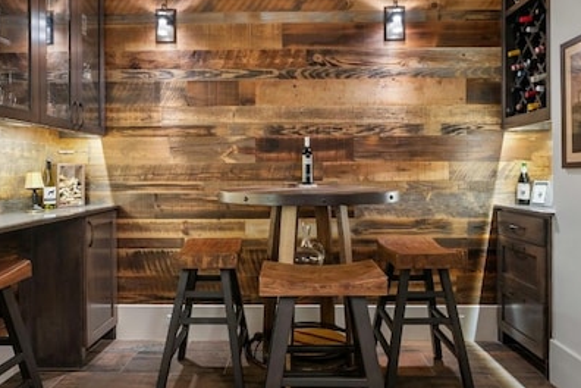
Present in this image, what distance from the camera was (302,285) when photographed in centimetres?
195

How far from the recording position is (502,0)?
3.42 meters

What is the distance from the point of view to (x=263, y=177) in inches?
138

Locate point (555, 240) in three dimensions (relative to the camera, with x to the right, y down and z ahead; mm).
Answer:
(1384, 239, 2729)

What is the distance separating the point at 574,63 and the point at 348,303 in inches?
64.5

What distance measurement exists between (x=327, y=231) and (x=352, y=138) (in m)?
0.97

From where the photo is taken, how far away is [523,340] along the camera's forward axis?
3.06 metres

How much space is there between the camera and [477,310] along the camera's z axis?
11.5ft

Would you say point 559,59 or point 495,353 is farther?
point 495,353

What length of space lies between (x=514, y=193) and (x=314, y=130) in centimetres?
140

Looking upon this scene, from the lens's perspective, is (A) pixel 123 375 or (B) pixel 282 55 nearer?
(A) pixel 123 375

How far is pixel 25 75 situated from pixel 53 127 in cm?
35

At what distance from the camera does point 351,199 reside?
7.44 ft

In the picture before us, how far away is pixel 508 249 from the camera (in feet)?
10.6

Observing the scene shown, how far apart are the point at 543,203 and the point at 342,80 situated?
148cm

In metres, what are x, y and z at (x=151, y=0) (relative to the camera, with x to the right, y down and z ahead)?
(-0.95, -1.32, 3.49)

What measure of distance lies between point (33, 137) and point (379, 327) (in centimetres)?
235

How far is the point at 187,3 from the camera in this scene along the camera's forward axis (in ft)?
11.4

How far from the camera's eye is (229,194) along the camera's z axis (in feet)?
7.81

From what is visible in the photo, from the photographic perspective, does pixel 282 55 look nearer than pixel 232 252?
No

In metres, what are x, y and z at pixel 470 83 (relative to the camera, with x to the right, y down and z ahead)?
(1.21, -0.75, 3.46)
